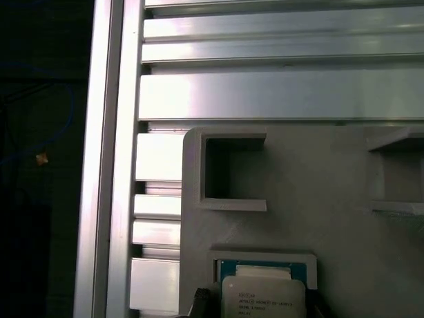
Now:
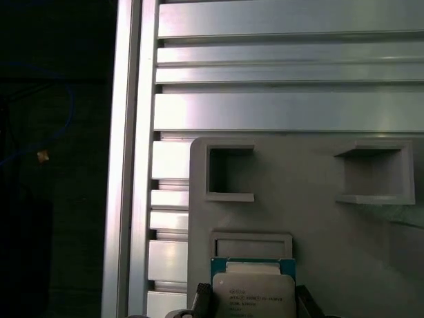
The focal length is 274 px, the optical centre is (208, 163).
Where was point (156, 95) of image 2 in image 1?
[142, 77]
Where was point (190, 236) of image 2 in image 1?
[182, 255]
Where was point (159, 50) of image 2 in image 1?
[146, 22]
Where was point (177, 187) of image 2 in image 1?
[168, 191]
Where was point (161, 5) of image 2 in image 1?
out of view
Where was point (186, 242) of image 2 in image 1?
[177, 262]
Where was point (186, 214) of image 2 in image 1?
[178, 226]
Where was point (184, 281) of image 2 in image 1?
[175, 310]
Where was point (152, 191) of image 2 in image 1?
[137, 196]
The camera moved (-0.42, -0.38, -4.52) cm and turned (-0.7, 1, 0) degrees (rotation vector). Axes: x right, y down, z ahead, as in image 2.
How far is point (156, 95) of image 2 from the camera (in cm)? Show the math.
Match in image 1: (142, 77)
Lens distortion: small
Corrected for the turn = (142, 77) rotated by (0.7, -1, 0) degrees = (137, 73)
Parallax in y = 73 - 95 = -22 px
Pixels from centre = 73 - 163 = -90 px
Depth = (focal length · move down - pixels from centre · move ahead) / parallax = (274 · (-0.38) - (-90) · (-4.52)) / (-22) = (-104.12 - 406.8) / (-22) = -510.92 / (-22) = 23.2 cm
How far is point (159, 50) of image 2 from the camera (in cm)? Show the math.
Match in image 1: (146, 22)
Lens distortion: small
Corrected for the turn = (146, 22) rotated by (0.7, -1, 0) degrees = (141, 17)
Parallax in y = 17 - 50 = -33 px
Pixels from centre = 17 - 163 = -146 px
Depth = (focal length · move down - pixels from centre · move ahead) / parallax = (274 · (-0.38) - (-146) · (-4.52)) / (-33) = (-104.12 - 659.92) / (-33) = -764.04 / (-33) = 23.2 cm
